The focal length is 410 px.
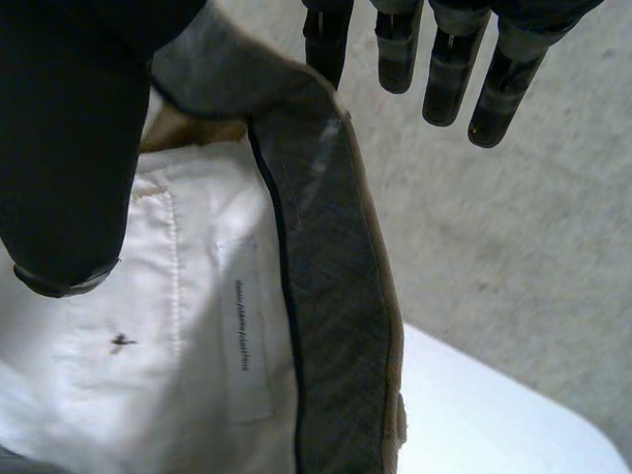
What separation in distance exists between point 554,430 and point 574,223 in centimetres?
27.2

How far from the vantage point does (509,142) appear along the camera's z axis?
0.554 metres

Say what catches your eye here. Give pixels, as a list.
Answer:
- grey-lined waistband (320, 250)

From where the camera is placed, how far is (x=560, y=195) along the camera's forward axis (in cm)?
54.7

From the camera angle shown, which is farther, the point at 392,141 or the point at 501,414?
the point at 392,141

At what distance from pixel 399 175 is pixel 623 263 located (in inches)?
12.57

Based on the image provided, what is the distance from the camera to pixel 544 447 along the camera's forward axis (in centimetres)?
46.6

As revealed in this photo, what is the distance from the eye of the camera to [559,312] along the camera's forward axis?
1.881ft

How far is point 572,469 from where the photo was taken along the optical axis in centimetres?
44.8

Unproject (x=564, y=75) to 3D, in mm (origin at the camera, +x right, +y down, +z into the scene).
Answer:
(320, -209, 521)

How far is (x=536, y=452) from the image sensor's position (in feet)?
1.466

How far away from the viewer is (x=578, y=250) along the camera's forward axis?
0.552m

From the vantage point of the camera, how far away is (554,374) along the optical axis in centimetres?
59.1

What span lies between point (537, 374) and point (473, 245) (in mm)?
213

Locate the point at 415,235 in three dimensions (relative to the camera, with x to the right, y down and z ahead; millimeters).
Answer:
(149, -2, 615)

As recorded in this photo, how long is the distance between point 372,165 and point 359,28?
7.73 inches
